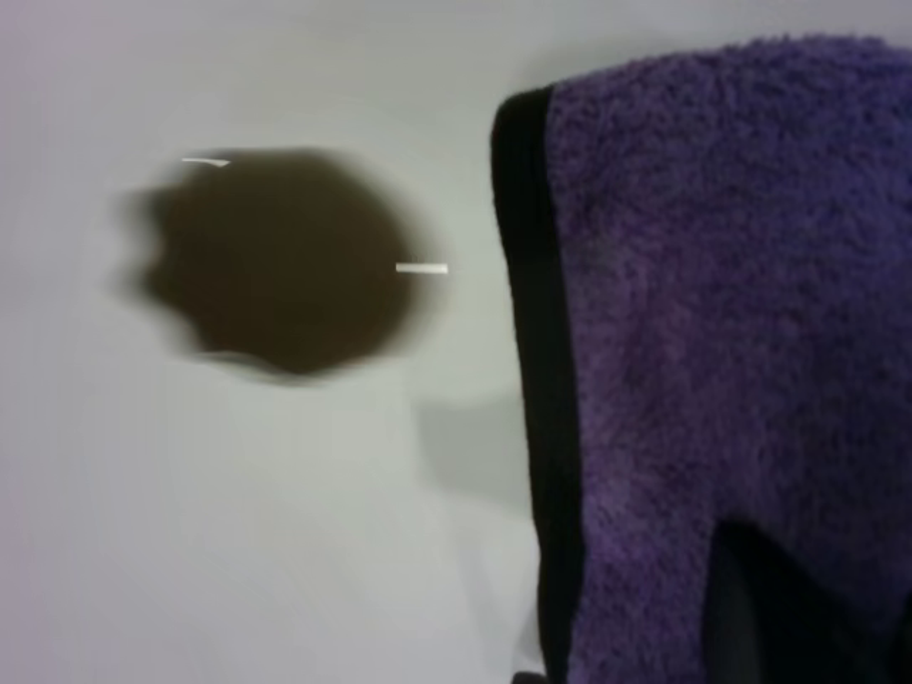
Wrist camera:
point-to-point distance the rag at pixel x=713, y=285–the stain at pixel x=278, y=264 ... 13.1 cm
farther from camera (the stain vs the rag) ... The stain
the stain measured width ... 6.3 cm
